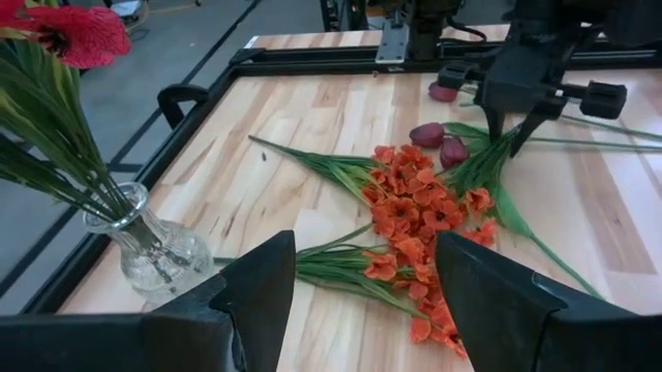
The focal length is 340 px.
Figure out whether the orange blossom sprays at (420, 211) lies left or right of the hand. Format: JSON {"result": "right"}
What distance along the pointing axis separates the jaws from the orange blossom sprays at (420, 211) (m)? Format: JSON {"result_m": 0.211}
